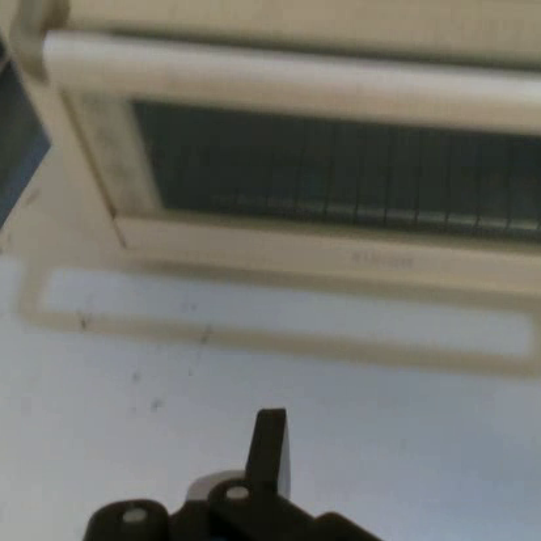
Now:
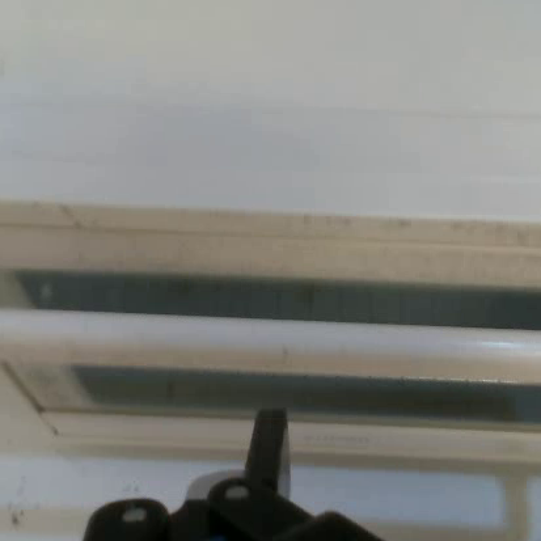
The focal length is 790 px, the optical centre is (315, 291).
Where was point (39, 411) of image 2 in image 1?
[113, 216]
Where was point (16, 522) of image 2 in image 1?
[84, 326]
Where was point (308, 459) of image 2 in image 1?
[353, 287]
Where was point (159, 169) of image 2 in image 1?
out of view
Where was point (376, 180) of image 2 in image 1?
out of view
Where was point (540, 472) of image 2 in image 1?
out of view
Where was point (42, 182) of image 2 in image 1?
out of view
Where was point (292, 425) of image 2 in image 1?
[343, 241]
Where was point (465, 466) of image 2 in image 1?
[500, 303]
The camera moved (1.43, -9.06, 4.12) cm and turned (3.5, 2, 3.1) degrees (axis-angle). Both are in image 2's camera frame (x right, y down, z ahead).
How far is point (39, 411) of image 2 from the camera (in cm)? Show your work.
Match in image 1: (113, 216)
Lens distortion: small
Without the rotation = (113, 216) rotated by (-3.5, -2, -3.1) degrees = (82, 276)
Disparity in y = 276 − 411 = -135 px
Pixels from centre = 276 − 291 = -15 px
Depth = (focal length × move down − pixels from centre × move ahead) / disparity = (790 × (-9.06) − (-15) × 4.12) / (-135) = (-7157.4 − (-61.8)) / (-135) = -7095.6 / (-135) = 52.6 cm
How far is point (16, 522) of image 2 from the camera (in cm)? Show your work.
Match in image 1: (84, 326)
Lens distortion: small
Without the rotation = (84, 326) rotated by (-3.5, -2, -3.1) degrees = (56, 389)
Disparity in y = 389 − 522 = -133 px
Pixels from centre = 389 − 291 = 98 px
Depth = (focal length × move down − pixels from centre × move ahead) / disparity = (790 × (-9.06) − 98 × 4.12) / (-133) = (-7157.4 − 403.76) / (-133) = -7561.16 / (-133) = 56.9 cm
